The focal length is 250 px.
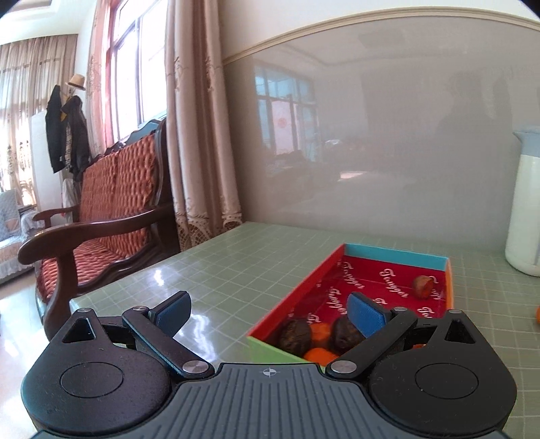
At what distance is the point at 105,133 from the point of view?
1.52 m

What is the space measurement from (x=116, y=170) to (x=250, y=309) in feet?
3.81

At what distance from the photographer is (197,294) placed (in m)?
0.38

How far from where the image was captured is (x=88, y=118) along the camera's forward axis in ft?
5.00

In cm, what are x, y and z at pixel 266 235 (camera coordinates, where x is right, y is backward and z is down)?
(-0.9, -61.8, 0.4)

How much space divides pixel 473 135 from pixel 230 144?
0.64 m

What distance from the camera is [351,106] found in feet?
1.70

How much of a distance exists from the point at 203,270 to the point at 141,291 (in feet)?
0.41

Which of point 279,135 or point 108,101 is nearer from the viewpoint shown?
point 279,135

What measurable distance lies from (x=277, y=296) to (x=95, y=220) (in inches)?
57.99

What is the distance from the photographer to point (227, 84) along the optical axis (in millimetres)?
707

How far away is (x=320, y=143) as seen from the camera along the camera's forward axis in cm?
59.4

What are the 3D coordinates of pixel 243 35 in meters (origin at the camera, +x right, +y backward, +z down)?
(-0.083, -0.618, -0.629)

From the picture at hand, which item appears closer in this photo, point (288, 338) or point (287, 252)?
point (288, 338)

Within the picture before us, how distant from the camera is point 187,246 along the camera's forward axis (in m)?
0.77

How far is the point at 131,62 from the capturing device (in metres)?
1.21

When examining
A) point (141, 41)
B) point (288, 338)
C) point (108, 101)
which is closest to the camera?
point (288, 338)

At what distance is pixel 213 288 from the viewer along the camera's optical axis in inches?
15.49

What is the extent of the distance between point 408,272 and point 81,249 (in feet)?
4.95

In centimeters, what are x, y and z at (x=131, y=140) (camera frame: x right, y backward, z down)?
(-68.5, -105.3, -45.8)

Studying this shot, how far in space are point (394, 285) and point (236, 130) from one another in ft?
2.08

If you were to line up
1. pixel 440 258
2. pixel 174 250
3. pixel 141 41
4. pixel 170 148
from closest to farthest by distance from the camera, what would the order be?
pixel 440 258 < pixel 170 148 < pixel 174 250 < pixel 141 41

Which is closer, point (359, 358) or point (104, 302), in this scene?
point (359, 358)
